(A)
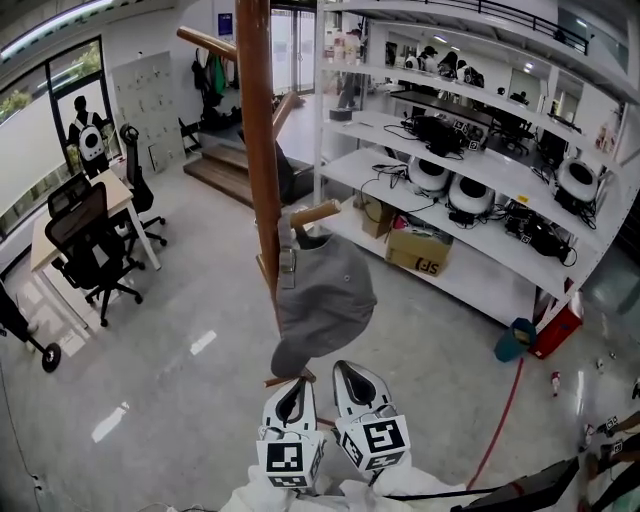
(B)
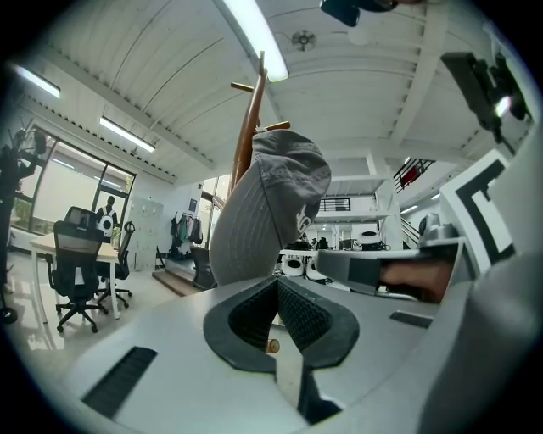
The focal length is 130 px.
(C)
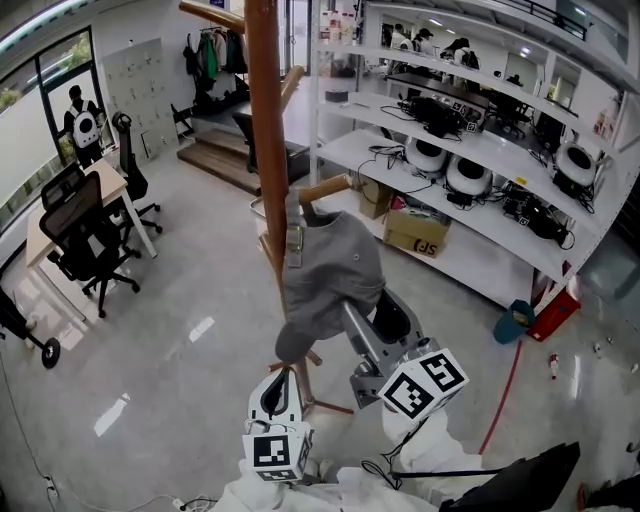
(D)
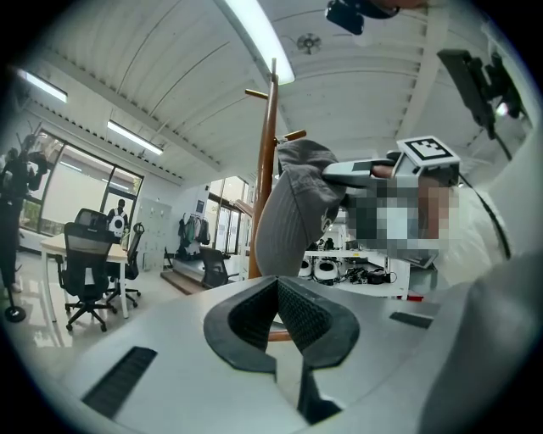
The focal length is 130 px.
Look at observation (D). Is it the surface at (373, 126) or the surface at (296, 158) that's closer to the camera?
It's the surface at (296, 158).

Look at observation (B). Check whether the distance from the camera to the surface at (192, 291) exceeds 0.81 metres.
yes

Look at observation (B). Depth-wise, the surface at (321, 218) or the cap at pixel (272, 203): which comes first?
Going with the cap at pixel (272, 203).

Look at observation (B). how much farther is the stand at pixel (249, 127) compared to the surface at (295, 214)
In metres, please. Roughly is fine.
0.1 metres.

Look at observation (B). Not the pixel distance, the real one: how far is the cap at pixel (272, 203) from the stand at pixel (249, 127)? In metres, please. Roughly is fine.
My estimate is 0.2 metres.

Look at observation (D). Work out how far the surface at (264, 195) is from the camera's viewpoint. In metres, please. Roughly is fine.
Depth: 0.2 metres.

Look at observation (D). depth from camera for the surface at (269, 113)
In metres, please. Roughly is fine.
Depth: 0.3 metres.

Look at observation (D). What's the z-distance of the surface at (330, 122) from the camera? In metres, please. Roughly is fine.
It's 1.6 metres away.

